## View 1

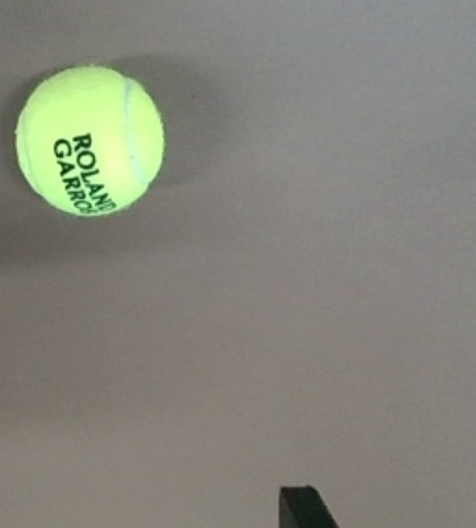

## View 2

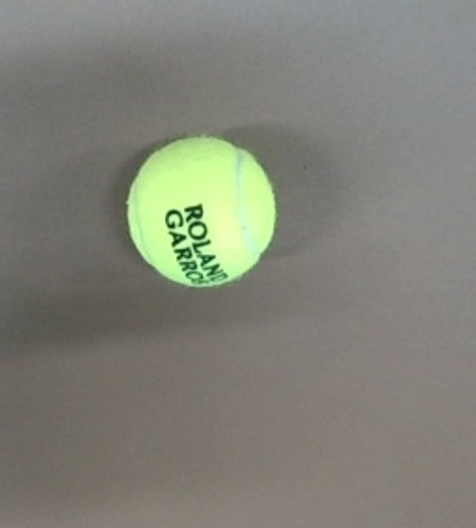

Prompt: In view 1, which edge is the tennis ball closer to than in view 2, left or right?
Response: left

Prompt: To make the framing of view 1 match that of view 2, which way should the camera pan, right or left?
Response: left

